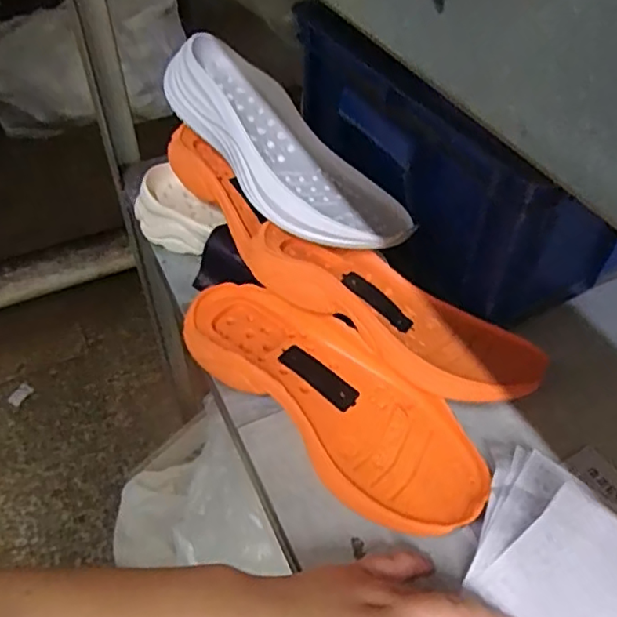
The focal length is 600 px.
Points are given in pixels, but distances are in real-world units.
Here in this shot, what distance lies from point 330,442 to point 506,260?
19.7 centimetres

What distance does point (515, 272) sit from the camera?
48.3 centimetres

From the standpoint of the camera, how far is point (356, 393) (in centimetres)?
47.2

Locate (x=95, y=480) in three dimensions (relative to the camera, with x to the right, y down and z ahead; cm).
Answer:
(-54.2, 43.9, 151.8)

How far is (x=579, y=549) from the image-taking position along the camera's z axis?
33.1cm

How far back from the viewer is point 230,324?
0.515m

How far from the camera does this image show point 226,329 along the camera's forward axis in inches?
20.21

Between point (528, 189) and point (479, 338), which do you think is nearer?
point (528, 189)

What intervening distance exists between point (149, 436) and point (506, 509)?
1.330 metres

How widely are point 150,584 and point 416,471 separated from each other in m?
0.197

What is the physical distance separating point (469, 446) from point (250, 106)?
0.369 meters

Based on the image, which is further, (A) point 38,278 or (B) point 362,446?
(A) point 38,278

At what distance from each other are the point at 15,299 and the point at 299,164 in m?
1.496

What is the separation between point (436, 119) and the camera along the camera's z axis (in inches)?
18.42

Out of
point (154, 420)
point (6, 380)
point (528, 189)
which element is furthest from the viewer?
point (6, 380)

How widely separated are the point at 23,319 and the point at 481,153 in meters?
1.767

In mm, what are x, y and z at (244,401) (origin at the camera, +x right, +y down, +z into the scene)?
(-52, 74, 479)

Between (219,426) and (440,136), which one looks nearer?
(440,136)

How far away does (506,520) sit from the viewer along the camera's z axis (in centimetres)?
37.6

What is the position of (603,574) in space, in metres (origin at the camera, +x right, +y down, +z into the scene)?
(0.159, 0.143, 0.322)

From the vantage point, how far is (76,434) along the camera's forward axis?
1.607 metres

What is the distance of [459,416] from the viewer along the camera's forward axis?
0.475m

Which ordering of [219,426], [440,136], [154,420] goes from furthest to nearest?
1. [154,420]
2. [219,426]
3. [440,136]
